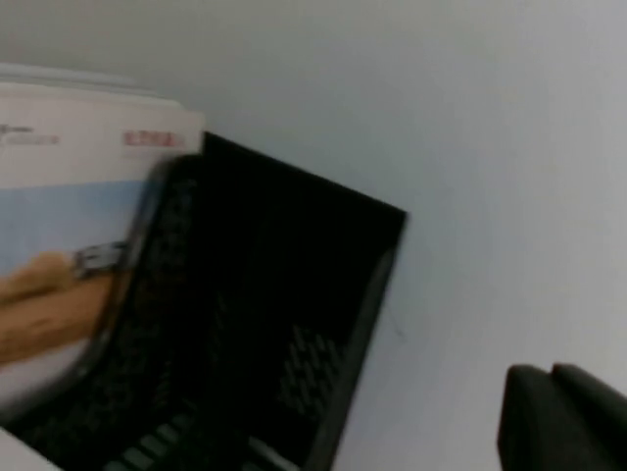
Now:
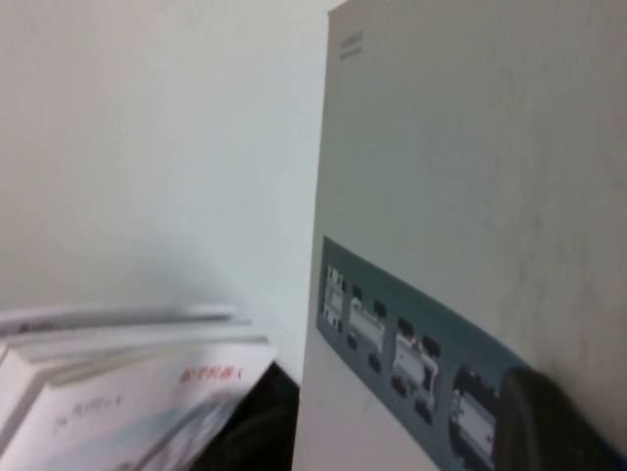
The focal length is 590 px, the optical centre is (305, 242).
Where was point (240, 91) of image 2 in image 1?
out of view
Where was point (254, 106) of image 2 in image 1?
out of view
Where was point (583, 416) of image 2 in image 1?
on the gripper
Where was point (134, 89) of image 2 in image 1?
out of view
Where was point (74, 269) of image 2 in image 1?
out of view
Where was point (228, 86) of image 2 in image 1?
out of view
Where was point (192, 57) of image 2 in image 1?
out of view
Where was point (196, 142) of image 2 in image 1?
out of view
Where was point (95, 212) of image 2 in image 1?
out of view
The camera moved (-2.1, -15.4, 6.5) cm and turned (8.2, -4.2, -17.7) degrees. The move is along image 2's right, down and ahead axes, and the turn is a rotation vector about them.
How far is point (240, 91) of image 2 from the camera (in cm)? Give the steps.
Same point in image 1: out of view, so can't triangulate
Depth ≈ 41.5 cm
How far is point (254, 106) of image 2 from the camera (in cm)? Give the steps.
Same point in image 1: out of view, so can't triangulate
Depth ≈ 42.3 cm
